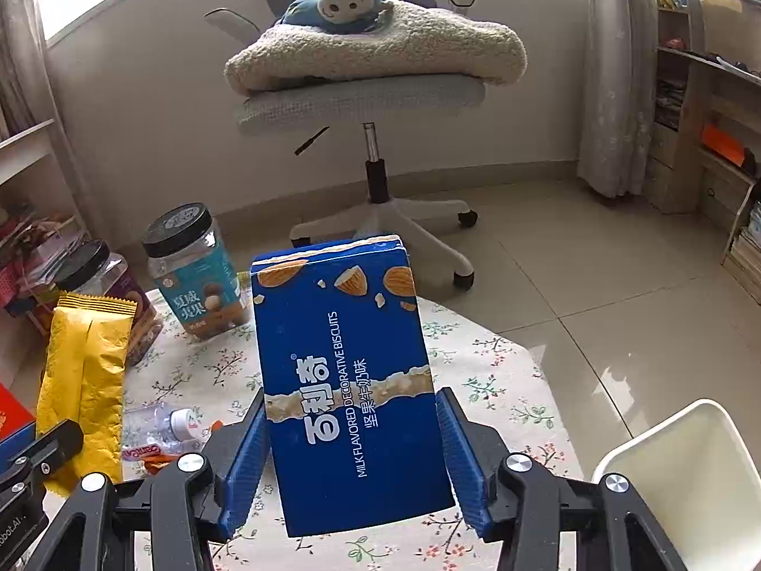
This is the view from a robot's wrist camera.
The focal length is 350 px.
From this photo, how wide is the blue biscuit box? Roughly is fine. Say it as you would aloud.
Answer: five centimetres
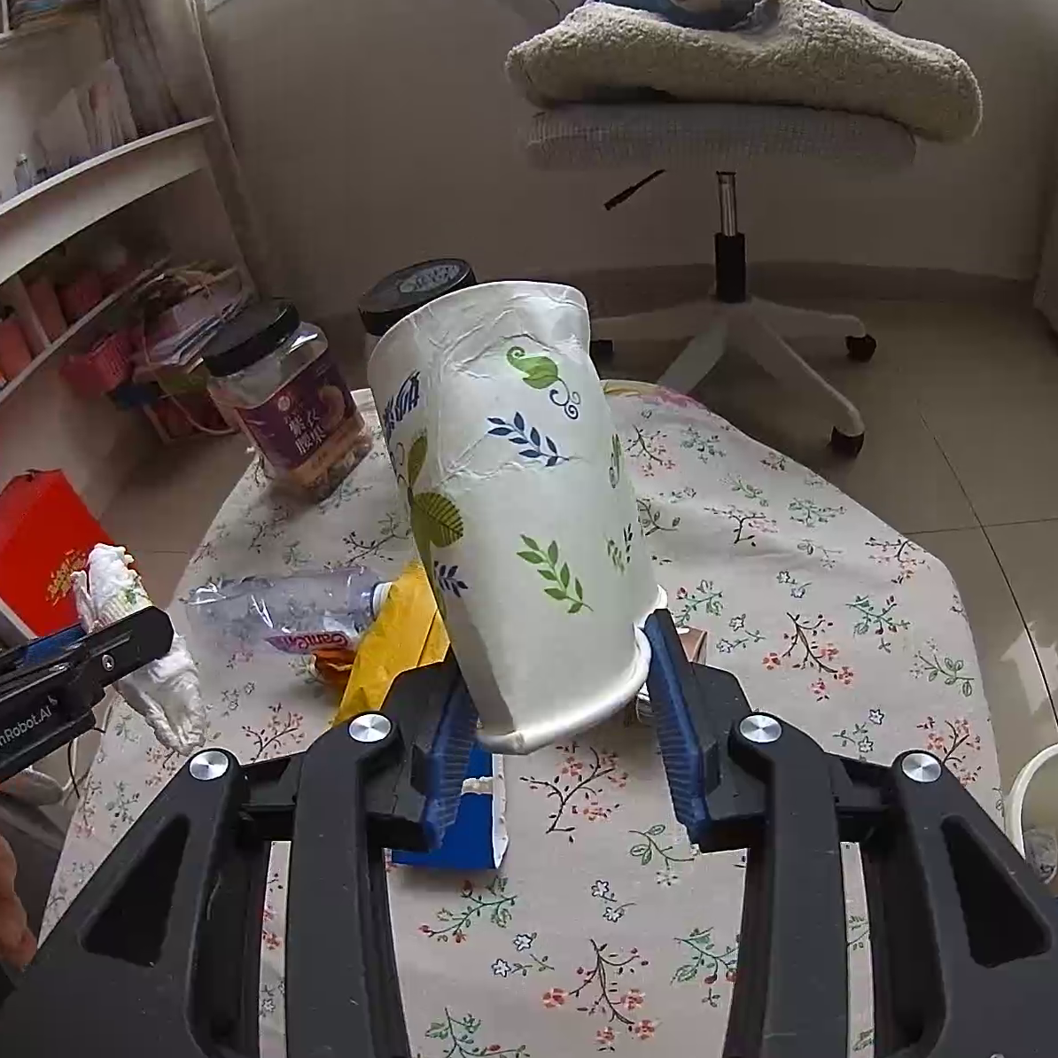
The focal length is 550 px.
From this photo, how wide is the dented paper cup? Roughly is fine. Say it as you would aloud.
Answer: five centimetres
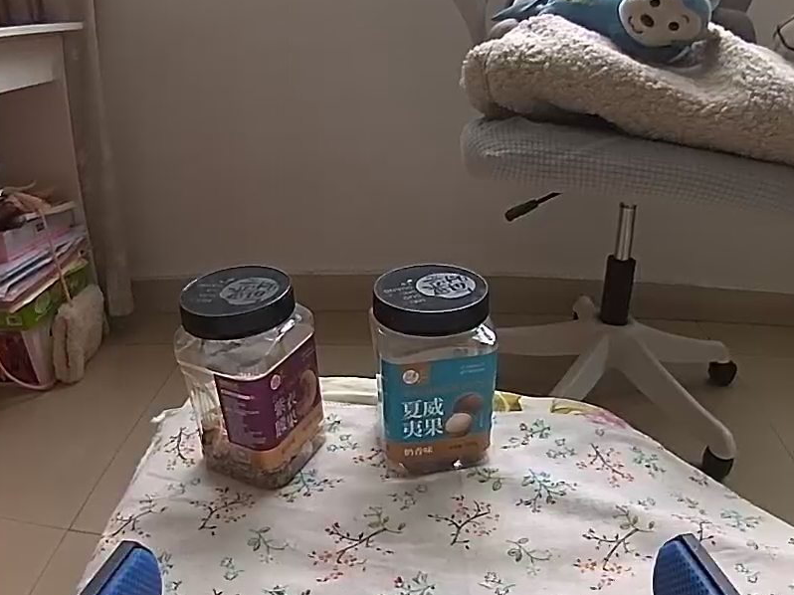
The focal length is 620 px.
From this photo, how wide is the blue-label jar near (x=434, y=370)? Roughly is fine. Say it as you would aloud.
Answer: nine centimetres
